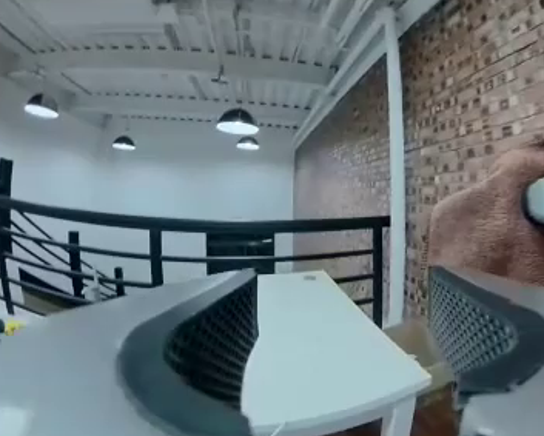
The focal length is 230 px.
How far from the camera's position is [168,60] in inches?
106.68

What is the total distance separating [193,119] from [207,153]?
39.10 inches

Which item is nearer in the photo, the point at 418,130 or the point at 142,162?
the point at 418,130

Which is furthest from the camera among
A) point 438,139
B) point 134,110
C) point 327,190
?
point 134,110

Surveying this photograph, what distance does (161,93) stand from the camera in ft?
14.268

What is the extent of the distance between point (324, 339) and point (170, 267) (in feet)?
20.100

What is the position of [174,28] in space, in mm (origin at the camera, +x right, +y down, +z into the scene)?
(-1331, -2113, 2239)

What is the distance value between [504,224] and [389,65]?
1.601 m

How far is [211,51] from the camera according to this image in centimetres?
271.8

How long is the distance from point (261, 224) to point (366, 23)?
6.484 feet

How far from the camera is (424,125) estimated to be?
1117mm

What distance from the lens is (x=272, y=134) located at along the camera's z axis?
6251 millimetres

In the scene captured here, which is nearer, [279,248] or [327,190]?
[327,190]

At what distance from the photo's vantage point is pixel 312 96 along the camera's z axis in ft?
13.057

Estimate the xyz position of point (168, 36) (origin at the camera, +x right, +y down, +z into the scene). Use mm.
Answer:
(-1442, -2091, 2355)

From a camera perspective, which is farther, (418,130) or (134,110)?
(134,110)

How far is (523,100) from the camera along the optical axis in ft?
1.524

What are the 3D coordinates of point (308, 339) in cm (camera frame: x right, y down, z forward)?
(8.4, 33.3, 62.4)

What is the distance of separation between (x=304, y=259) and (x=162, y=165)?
577.6cm

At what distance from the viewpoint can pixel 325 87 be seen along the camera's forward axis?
2872mm

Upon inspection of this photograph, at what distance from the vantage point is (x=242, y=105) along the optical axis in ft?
15.305

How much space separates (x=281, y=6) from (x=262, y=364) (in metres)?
2.582

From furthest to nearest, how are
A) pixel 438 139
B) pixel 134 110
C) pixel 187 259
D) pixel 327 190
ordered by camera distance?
pixel 134 110 → pixel 327 190 → pixel 187 259 → pixel 438 139
